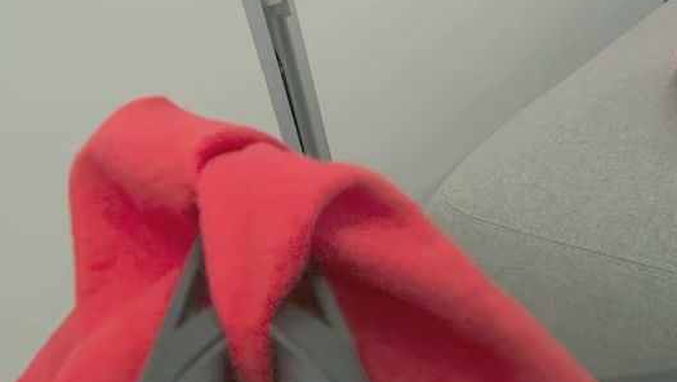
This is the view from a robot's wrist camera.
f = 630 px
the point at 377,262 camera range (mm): 88
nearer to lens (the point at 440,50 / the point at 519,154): point at 519,154
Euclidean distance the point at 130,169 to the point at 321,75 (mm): 716
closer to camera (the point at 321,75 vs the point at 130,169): point at 130,169
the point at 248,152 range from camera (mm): 100
